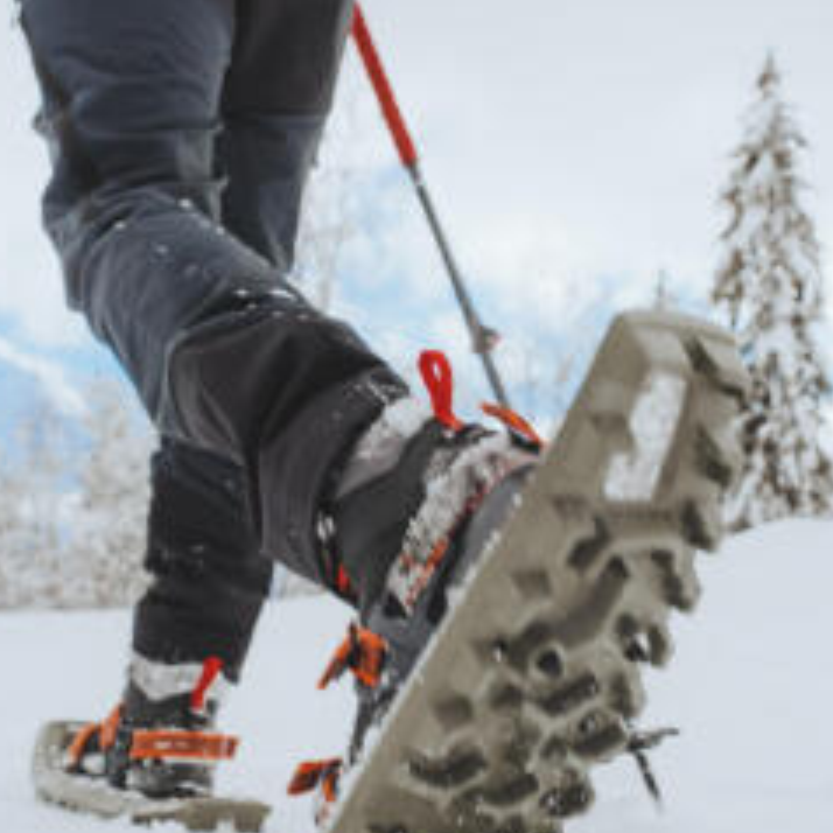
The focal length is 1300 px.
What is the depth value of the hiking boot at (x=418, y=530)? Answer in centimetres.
81.0
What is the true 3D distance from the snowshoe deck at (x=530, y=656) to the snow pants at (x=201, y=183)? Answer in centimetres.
55.1
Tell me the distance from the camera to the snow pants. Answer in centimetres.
108.5
